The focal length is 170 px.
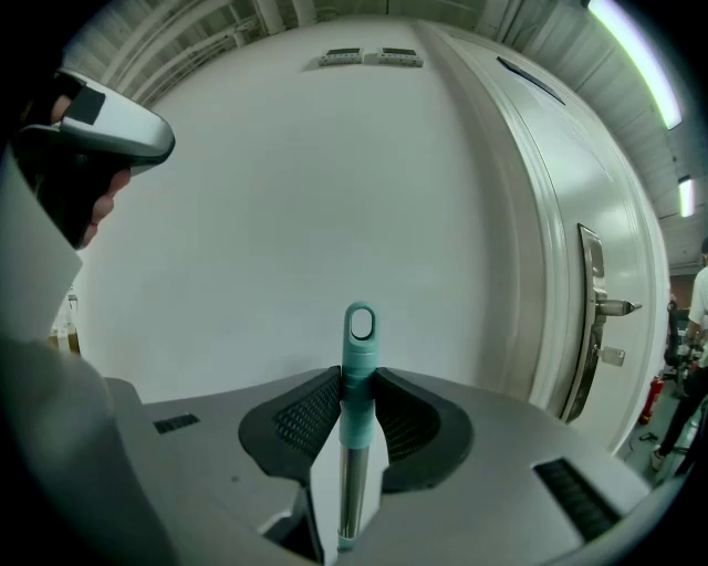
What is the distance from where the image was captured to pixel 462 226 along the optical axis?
0.140 meters

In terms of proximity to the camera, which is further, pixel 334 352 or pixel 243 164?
pixel 243 164

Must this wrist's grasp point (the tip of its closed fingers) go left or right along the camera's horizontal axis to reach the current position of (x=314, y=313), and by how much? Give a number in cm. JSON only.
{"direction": "left", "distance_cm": 3.0}

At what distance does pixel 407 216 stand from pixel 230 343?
0.698 feet

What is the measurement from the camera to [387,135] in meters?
0.151

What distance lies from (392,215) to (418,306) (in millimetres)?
84

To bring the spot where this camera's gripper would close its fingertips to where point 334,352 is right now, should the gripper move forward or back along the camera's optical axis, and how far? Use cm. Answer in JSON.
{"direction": "forward", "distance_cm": 2.8}

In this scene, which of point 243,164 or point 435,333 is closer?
point 435,333

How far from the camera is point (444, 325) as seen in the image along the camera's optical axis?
13.3 cm

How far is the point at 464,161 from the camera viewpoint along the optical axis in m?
0.145

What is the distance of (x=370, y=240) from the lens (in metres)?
0.142

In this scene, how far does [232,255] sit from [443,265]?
20.4 centimetres

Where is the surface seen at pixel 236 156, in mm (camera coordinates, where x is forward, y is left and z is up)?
(160, 160, 167)

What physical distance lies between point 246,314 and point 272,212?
103mm

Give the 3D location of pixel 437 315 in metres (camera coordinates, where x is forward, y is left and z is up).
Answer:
(0.134, -0.069, -0.028)

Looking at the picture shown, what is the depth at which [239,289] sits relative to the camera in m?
0.144

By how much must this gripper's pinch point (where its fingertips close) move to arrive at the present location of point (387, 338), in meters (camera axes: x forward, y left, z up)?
(0.028, -0.032, 0.006)

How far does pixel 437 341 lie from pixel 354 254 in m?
0.104

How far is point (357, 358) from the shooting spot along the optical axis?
9.9 cm

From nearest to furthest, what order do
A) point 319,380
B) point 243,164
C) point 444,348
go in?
point 319,380
point 444,348
point 243,164

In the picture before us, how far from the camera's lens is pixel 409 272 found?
138 millimetres

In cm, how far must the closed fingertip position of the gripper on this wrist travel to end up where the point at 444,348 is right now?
8.7

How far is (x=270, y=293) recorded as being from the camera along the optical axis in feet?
0.467

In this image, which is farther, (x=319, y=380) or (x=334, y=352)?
(x=334, y=352)

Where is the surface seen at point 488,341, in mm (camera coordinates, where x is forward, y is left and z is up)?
(130, -124, -55)

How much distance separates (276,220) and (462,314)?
19.5cm

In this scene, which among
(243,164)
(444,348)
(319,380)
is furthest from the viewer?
(243,164)
